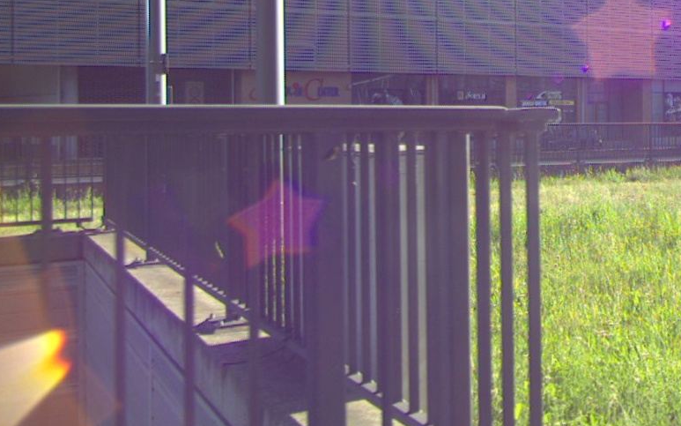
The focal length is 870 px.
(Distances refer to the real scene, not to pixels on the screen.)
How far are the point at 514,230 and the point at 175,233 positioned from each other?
17.4 ft

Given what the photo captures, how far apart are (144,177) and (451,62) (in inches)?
1745

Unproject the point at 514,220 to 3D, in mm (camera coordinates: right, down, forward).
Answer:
(2093, 93, 10318)

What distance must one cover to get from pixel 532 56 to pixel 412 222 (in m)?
51.0

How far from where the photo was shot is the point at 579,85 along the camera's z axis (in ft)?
176

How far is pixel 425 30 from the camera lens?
162ft

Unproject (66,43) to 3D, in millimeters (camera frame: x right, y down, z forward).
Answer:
(-12507, -7669, 42722)

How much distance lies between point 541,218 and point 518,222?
0.63 meters

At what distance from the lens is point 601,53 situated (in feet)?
176

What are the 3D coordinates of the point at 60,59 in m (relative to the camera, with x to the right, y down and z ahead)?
(-13.19, -7.20, 44.17)

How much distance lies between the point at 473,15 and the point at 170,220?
4641cm

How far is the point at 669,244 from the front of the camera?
871 centimetres

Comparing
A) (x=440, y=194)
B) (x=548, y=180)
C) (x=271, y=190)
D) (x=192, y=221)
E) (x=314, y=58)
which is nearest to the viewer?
(x=440, y=194)

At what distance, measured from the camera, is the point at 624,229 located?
981cm

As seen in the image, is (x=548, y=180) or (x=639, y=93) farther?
(x=639, y=93)

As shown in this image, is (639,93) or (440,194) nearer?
(440,194)

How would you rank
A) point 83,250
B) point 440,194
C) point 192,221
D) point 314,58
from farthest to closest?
point 314,58
point 83,250
point 192,221
point 440,194

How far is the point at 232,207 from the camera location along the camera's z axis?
4441 millimetres

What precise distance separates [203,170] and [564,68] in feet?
165

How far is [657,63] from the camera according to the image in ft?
182

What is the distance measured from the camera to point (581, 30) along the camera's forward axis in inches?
2069

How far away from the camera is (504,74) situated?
2030 inches
